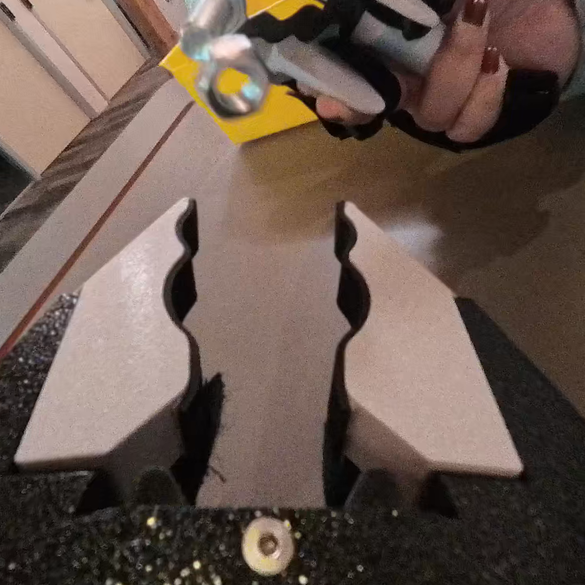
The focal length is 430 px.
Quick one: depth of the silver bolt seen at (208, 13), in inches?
~4.1 in.
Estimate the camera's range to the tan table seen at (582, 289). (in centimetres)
~18.0 cm.
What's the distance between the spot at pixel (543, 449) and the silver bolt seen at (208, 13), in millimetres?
~119 mm.
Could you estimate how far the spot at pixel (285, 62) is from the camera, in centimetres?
~15.4 cm.
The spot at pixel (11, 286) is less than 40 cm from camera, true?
Nope.
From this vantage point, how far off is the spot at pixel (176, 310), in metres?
~0.102 m.
